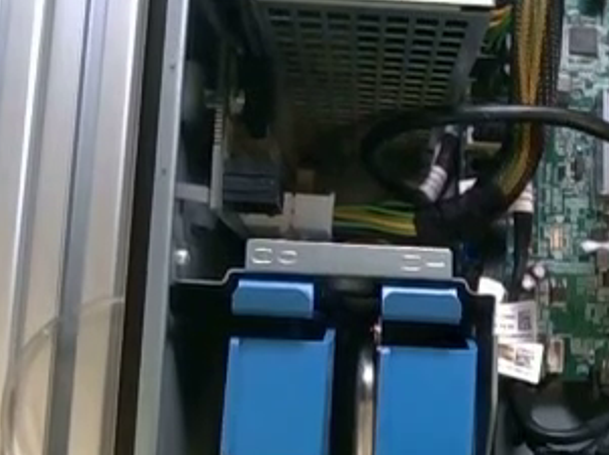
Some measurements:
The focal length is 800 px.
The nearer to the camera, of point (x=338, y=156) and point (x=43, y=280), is point (x=338, y=156).
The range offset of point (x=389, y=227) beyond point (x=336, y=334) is 5.7 cm.
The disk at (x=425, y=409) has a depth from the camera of 16.4 cm.
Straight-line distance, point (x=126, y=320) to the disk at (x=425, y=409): 6.3 cm.
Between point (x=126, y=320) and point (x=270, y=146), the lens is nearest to point (x=126, y=320).
